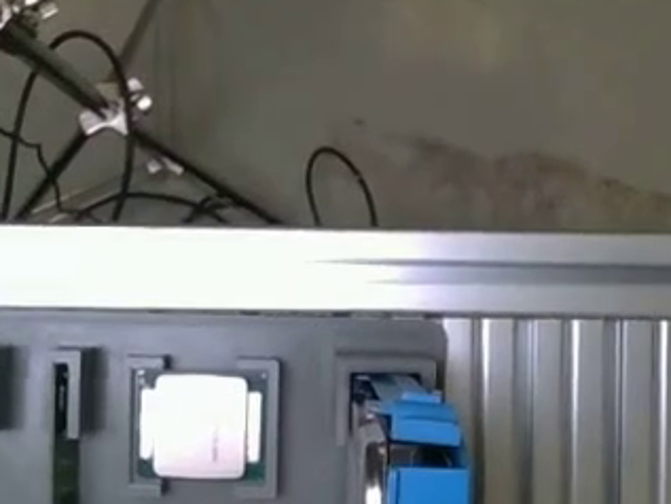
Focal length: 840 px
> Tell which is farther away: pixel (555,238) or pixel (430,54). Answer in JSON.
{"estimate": "pixel (430,54)"}
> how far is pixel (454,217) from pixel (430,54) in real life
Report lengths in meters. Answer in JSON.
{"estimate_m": 0.24}
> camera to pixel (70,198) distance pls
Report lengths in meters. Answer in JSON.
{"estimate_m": 1.10}
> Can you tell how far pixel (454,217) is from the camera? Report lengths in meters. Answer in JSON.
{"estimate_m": 1.20}
